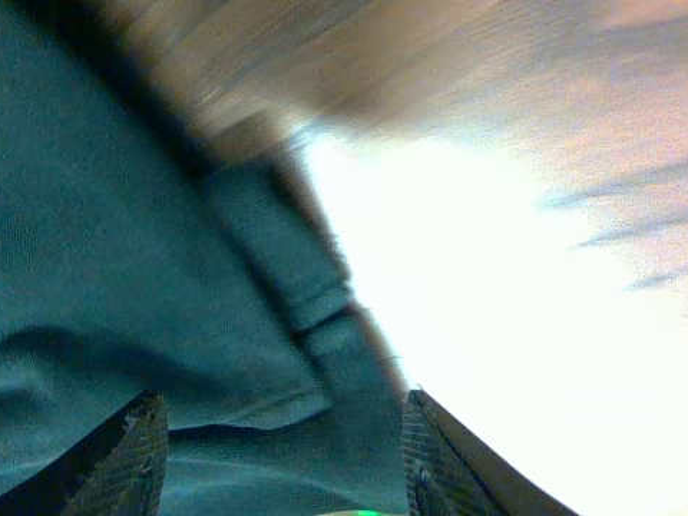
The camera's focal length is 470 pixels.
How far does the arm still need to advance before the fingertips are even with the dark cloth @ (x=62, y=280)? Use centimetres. 5
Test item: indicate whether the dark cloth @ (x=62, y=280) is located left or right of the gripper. left
